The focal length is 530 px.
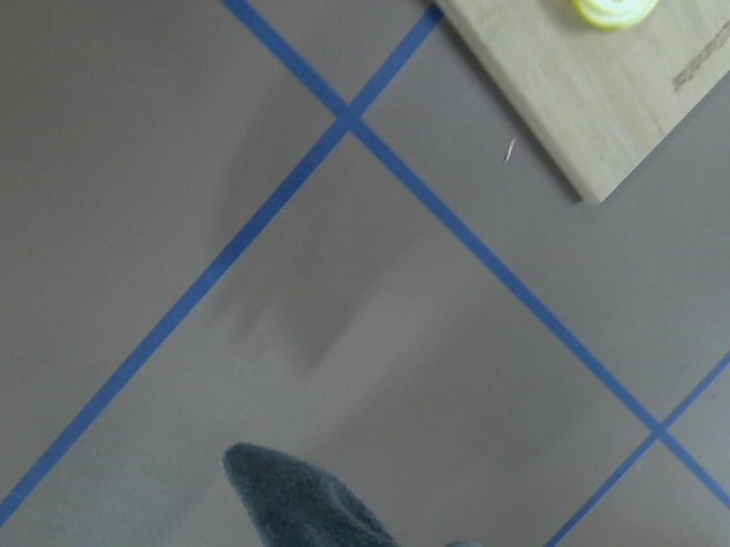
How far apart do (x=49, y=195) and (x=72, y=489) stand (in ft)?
0.626

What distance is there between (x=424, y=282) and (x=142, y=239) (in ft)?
0.595

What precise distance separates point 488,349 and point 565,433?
0.384ft

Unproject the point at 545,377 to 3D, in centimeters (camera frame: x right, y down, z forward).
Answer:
(14.2, 8.0, 41.8)

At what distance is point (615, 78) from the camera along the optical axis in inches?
13.35

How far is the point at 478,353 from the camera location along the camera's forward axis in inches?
15.53

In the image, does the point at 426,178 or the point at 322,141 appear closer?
the point at 322,141

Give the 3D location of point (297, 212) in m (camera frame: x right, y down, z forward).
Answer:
(-0.042, -0.040, 0.326)

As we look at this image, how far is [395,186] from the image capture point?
0.338 m

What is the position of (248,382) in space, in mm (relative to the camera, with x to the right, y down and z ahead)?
(-78, 70, 352)

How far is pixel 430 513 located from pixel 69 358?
0.964 feet

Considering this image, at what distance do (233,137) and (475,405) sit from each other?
26.2 centimetres

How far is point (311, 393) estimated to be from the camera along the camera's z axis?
14.47 inches

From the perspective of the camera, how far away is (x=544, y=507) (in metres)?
0.463

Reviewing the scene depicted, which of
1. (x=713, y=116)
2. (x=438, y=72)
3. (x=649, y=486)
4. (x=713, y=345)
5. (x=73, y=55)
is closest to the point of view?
(x=73, y=55)

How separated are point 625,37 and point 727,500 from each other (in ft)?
1.544

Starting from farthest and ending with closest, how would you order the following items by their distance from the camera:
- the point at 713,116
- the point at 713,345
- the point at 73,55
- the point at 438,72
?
the point at 713,345
the point at 713,116
the point at 438,72
the point at 73,55

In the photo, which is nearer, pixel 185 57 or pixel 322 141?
pixel 185 57

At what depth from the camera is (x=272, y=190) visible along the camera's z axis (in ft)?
1.045

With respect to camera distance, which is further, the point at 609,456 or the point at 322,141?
the point at 609,456

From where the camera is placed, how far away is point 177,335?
1.083ft

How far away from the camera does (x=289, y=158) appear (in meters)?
0.315

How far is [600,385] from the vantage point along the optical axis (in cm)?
43.6
